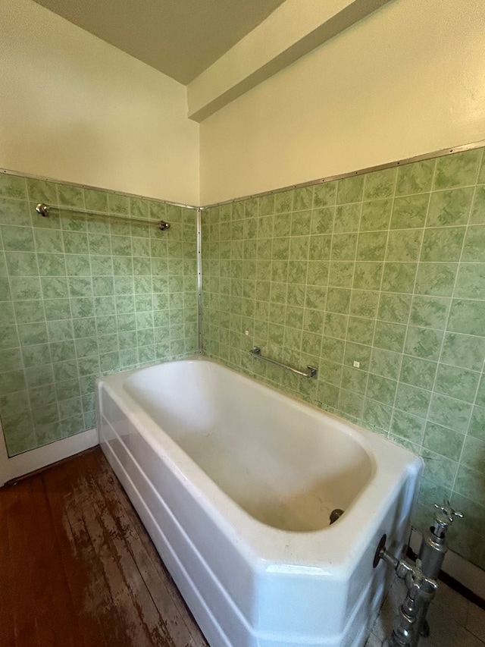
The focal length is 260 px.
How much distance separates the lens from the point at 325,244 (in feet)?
4.19

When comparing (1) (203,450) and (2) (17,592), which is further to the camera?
(1) (203,450)

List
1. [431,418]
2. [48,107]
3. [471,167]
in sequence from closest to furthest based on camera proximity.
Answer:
1. [471,167]
2. [431,418]
3. [48,107]

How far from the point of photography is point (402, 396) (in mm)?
1117

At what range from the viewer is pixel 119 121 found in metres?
1.55

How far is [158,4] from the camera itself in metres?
1.19

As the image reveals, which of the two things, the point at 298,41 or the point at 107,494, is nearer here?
the point at 298,41

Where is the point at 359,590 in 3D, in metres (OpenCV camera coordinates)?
(0.35, 0.79, 0.77)

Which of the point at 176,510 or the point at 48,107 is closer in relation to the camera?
the point at 176,510

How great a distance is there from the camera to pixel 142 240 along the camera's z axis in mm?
1762

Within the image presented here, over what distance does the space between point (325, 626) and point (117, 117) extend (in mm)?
2390

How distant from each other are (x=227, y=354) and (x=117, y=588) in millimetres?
1300

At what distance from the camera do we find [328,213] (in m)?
1.25

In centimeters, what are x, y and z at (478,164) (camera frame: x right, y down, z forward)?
(78, -52, 86)

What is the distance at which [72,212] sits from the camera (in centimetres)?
148

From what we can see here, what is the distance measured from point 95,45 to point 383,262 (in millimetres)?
1892

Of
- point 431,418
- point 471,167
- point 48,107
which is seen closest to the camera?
point 471,167

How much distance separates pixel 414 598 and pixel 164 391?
5.24 feet

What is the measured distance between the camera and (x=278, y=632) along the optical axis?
0.69 m

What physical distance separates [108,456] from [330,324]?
1568mm

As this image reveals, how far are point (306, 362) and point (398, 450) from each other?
1.84ft

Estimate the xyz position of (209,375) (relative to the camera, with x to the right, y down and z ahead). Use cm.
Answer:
(-25, 40, 198)

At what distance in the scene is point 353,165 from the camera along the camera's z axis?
1145mm
